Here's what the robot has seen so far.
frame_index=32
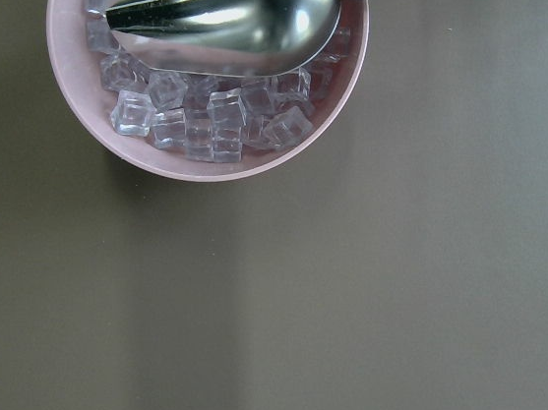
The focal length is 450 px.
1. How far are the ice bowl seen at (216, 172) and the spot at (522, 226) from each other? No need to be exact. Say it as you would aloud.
Two hundred fifty-three millimetres.
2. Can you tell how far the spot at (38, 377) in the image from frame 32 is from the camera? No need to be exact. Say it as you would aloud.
Three hundred eighty-five millimetres.
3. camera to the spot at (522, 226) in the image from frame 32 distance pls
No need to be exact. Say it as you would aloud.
Three hundred sixty-six millimetres.
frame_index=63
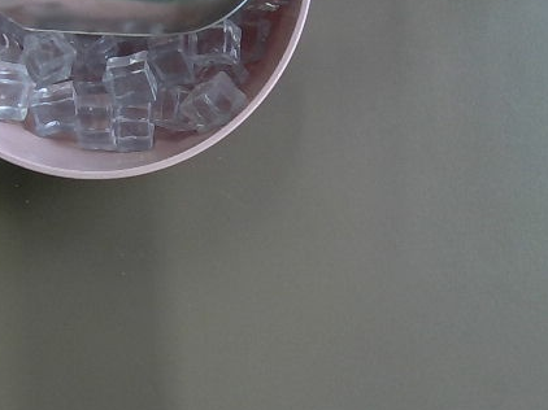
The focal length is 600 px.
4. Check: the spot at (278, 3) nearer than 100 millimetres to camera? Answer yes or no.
No.
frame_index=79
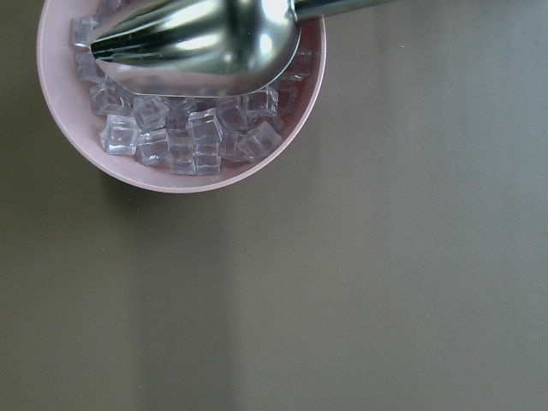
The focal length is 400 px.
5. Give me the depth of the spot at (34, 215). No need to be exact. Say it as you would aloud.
Three hundred sixty-nine millimetres.
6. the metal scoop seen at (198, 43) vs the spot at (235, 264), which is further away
The spot at (235, 264).
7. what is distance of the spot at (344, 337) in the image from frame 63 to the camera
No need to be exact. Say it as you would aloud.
Three hundred seventy-four millimetres.
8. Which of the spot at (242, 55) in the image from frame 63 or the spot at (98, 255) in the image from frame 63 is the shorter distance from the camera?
The spot at (242, 55) in the image from frame 63.
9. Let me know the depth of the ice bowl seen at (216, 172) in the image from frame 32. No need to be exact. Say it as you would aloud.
Two hundred ninety-five millimetres.
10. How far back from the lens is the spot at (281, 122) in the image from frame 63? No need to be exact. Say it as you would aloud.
Three hundred sixty-eight millimetres.
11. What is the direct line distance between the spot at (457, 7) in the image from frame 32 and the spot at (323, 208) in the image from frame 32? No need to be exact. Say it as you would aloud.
One hundred ninety-nine millimetres.
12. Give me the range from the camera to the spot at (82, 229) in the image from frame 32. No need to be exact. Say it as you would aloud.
Three hundred eighty-one millimetres.
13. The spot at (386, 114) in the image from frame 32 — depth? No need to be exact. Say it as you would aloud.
Three hundred sixty-eight millimetres.
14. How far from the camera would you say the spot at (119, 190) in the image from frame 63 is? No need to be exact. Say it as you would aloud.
Three hundred sixty-four millimetres.
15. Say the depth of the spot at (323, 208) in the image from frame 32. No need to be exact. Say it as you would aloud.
Three hundred seventy-two millimetres.
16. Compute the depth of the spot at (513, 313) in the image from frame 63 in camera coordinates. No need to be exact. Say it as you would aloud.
Three hundred eighty millimetres.
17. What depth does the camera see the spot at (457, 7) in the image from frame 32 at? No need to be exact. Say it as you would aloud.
Three hundred sixty-four millimetres.
